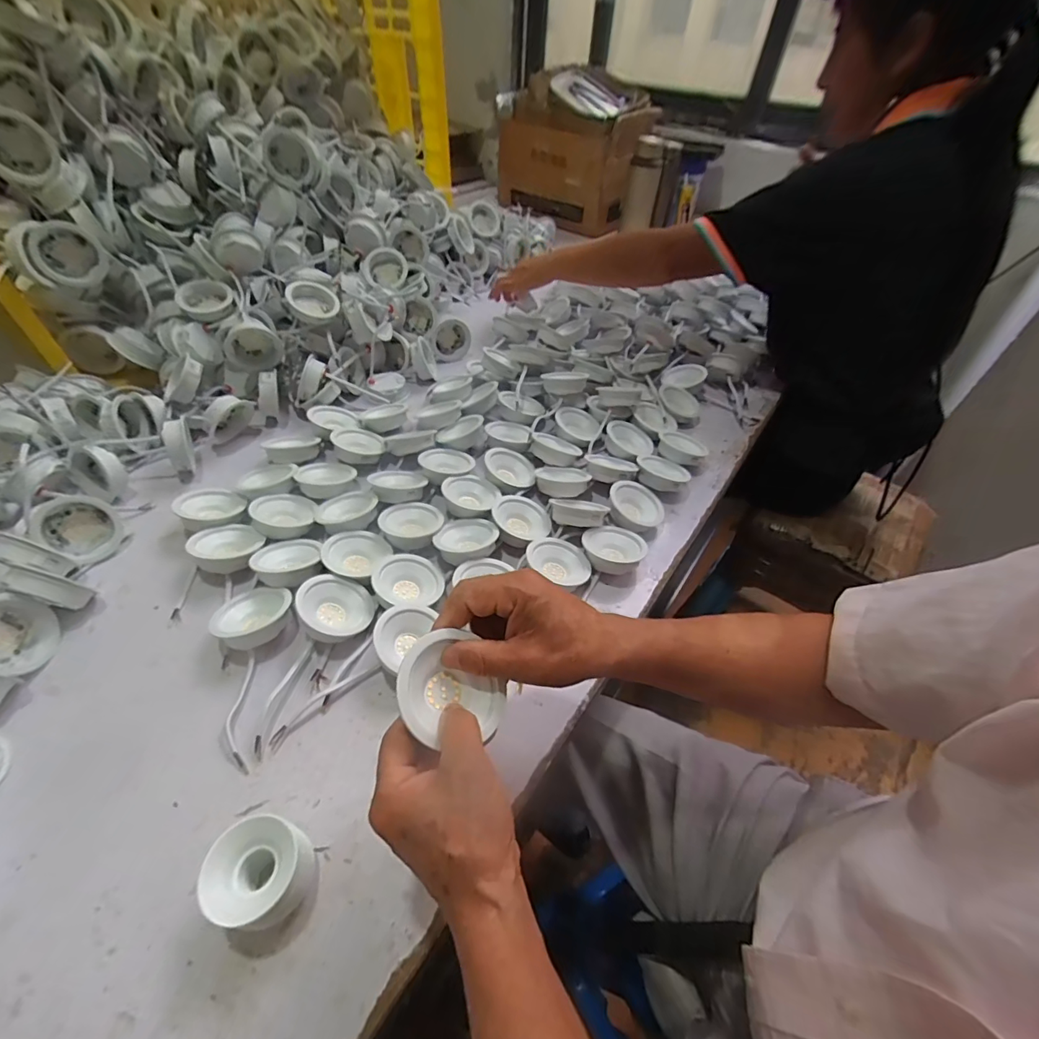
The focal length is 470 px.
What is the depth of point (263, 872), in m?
0.289
